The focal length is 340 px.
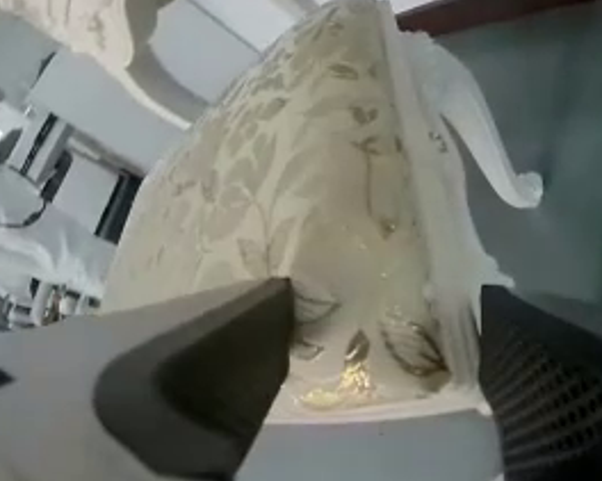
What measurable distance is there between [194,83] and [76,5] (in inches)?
37.98

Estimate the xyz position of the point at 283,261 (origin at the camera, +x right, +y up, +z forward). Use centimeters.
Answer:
(-0.6, -0.7, 12.1)

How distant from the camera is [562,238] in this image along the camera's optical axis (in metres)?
0.378

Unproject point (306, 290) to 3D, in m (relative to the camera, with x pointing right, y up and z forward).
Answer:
(0.002, -0.016, 0.114)

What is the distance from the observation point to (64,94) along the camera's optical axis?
995 mm

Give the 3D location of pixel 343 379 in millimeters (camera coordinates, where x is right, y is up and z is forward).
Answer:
(11, -42, 106)

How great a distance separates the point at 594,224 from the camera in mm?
348

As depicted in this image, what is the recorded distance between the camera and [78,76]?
0.991m

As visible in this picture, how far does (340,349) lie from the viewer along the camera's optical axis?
0.106m

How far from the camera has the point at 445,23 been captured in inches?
26.00

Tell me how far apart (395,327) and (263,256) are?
5.3cm

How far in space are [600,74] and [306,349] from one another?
58.3 cm

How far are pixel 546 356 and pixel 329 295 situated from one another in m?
0.062

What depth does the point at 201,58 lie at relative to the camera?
1185 mm

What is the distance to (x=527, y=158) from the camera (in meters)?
0.438

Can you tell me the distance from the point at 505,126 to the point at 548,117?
7.7 cm

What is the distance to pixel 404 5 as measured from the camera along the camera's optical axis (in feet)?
2.270
